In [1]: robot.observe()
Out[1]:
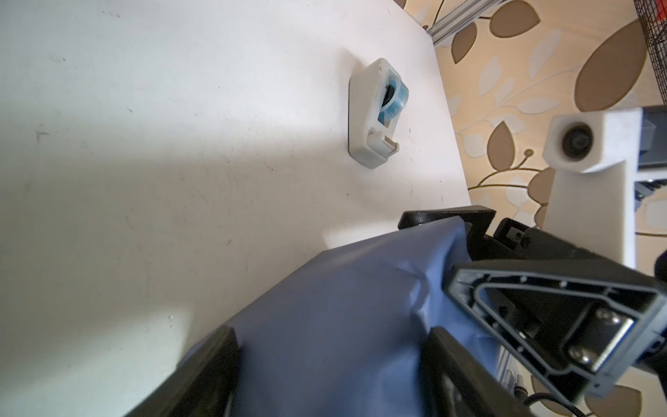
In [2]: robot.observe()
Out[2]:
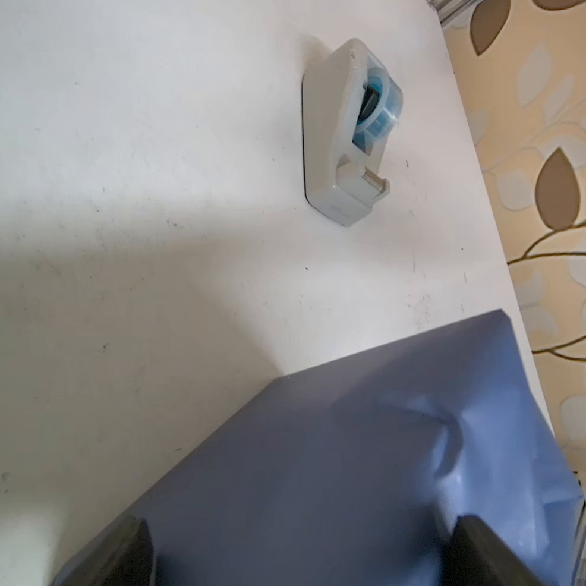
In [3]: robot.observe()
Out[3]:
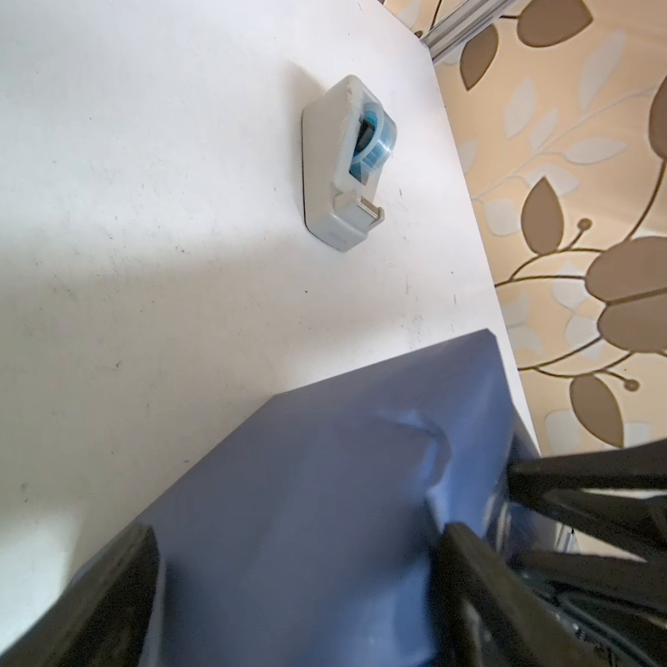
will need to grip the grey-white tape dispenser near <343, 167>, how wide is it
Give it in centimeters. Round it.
6
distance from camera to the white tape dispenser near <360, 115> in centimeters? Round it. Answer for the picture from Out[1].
28
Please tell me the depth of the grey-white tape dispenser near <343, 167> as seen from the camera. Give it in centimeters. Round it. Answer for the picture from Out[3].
28
